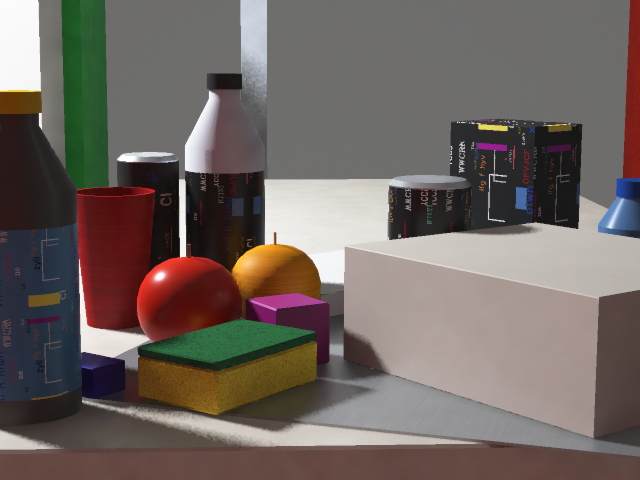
**Tell me the distance from the viewpoint to the point at (523, 342).**
0.791 meters

**Tell me the distance from the camera to the point at (485, 217).**
1.119 meters

**Okay, the cup @ (114, 252) versus the sponge @ (226, 365): which one's closer to the camera?**
The sponge

